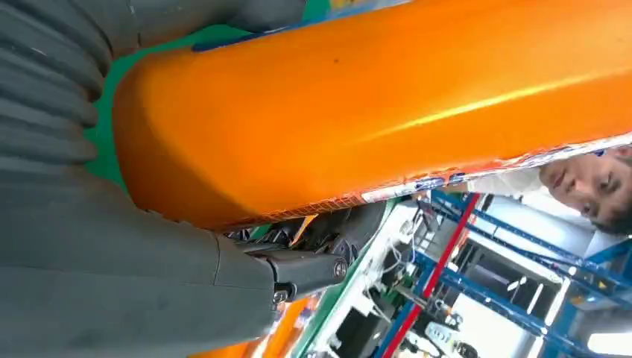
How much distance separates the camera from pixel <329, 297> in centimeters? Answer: 76.9
